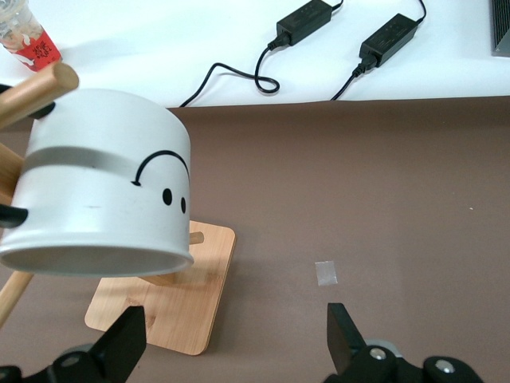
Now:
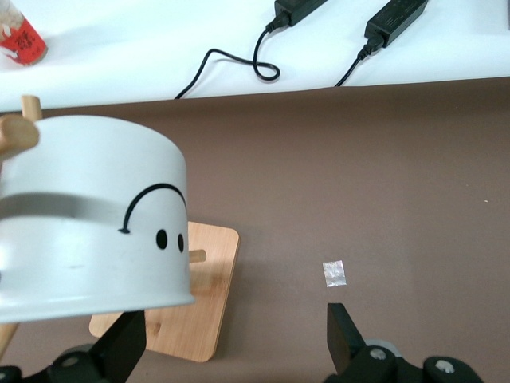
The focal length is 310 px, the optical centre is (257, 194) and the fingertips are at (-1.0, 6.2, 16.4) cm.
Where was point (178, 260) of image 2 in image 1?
[180, 218]
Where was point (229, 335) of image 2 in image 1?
[222, 331]
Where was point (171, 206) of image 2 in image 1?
[177, 172]
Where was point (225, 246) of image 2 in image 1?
[221, 243]
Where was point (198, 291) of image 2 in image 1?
[194, 286]
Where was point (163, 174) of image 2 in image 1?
[171, 143]
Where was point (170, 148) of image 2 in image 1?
[177, 123]
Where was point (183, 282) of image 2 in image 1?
[184, 239]
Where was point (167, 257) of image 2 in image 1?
[171, 213]
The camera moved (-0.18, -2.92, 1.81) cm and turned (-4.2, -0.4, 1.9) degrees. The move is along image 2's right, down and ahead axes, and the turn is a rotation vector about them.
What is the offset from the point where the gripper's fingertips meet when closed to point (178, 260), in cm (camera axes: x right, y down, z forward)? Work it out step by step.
Match in image 1: (180, 218)
Lens distortion: small
Without the rotation = (180, 218) rotated by (4.2, 0.4, -1.9) degrees = (183, 198)
Shift in y = 198 - 260 = -62 px
Pixels from centre = 198 - 194 = 4 px
Depth = (focal length * move down - pixels from centre * move ahead) / shift = (310 * (-2.92) - 4 * 1.81) / (-62) = (-905.2 - 7.24) / (-62) = -912.44 / (-62) = 14.7 cm
Right of the camera = (x - centre x) * depth / focal length = (178 - 257) * 14.7 / 310 = -3.7 cm
Down from the camera = (y - centre y) * depth / focal length = (260 - 194) * 14.7 / 310 = 3.1 cm
From the fingertips = (right, down, depth) - fingertips = (-3.7, 3.1, 14.7) - (-1.0, 6.2, 16.4) = (-2.7, -3.1, -1.7) cm
Is that point where the fingertips would close? no
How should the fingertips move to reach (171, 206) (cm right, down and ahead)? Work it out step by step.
Match in image 1: (177, 172)
Lens distortion: small
Without the rotation = (177, 172) rotated by (4.2, 0.4, -1.9) degrees = (178, 152)
Shift in y = 152 - 206 = -54 px
Pixels from centre = 152 - 194 = -42 px
Depth = (focal length * move down - pixels from centre * move ahead) / shift = (310 * (-2.92) - (-42) * 1.81) / (-54) = (-905.2 - (-76.02)) / (-54) = -829.18 / (-54) = 15.4 cm
Right of the camera = (x - centre x) * depth / focal length = (171 - 257) * 15.4 / 310 = -4.3 cm
Down from the camera = (y - centre y) * depth / focal length = (206 - 194) * 15.4 / 310 = 0.6 cm
From the fingertips = (right, down, depth) - fingertips = (-4.3, 0.6, 15.4) - (-1.0, 6.2, 16.4) = (-3.3, -5.6, -1.0) cm
Is that point where the fingertips would close? no
